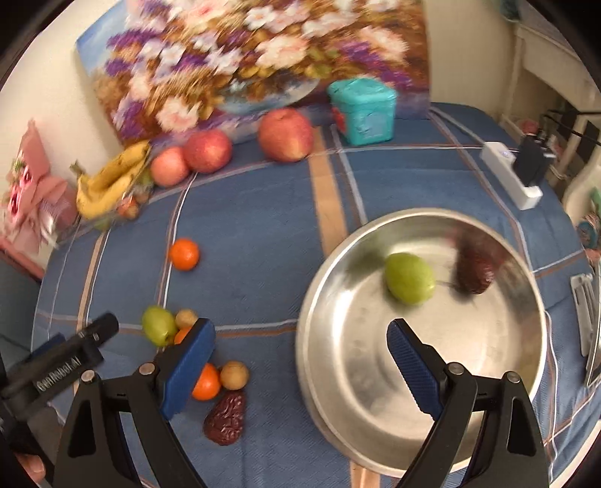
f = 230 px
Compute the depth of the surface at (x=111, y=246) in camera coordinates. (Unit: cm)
30 centimeters
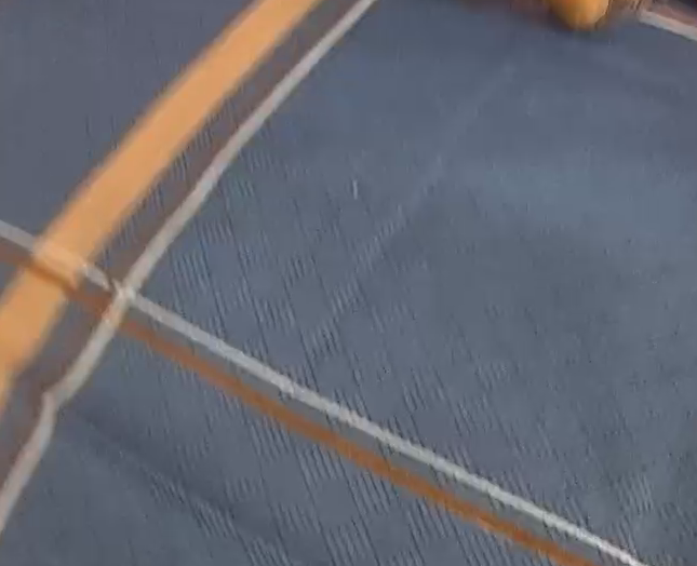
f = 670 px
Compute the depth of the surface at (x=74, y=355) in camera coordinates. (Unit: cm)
18 centimeters
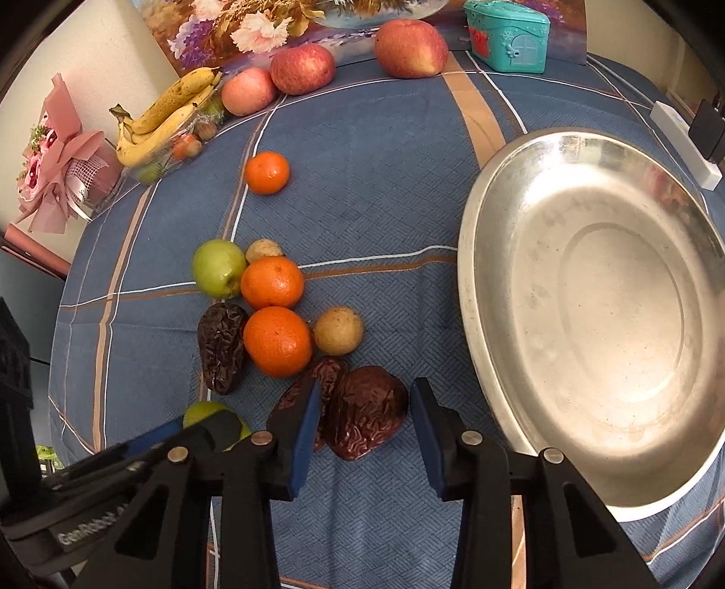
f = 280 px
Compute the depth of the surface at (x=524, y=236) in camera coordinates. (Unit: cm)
14 centimeters
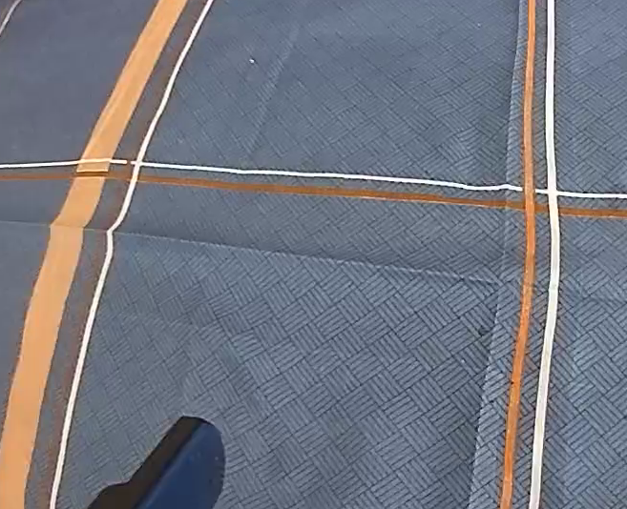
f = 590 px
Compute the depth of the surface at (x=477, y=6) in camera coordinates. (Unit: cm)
26 centimeters
